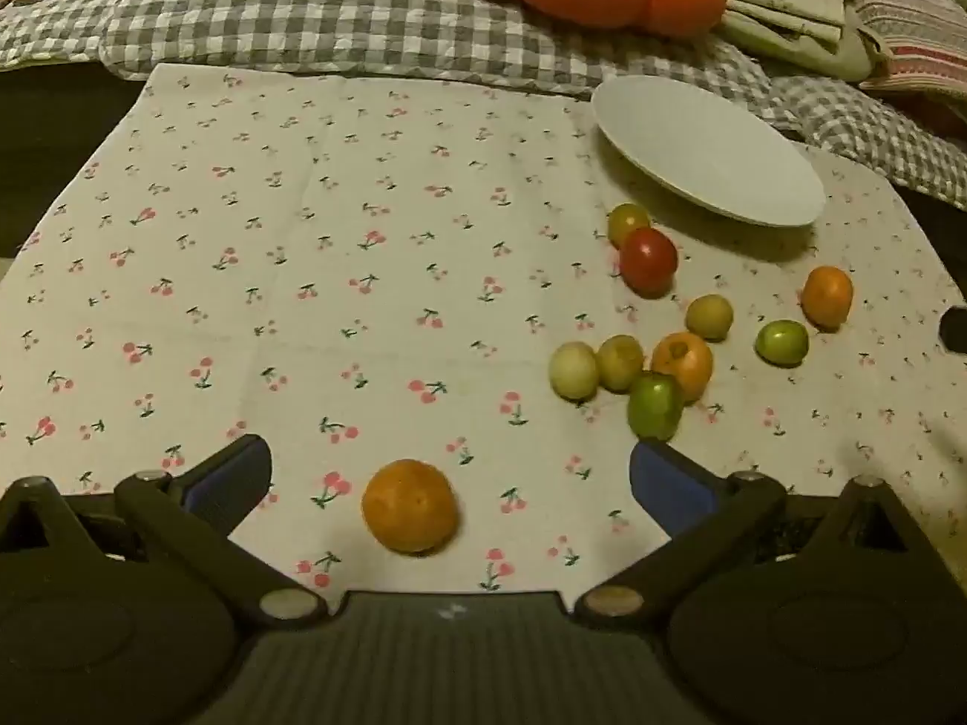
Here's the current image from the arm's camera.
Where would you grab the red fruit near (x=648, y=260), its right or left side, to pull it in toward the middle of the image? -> left
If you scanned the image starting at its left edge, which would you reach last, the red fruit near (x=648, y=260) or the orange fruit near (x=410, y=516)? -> the red fruit
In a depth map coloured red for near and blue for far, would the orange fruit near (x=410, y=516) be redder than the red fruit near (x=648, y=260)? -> yes
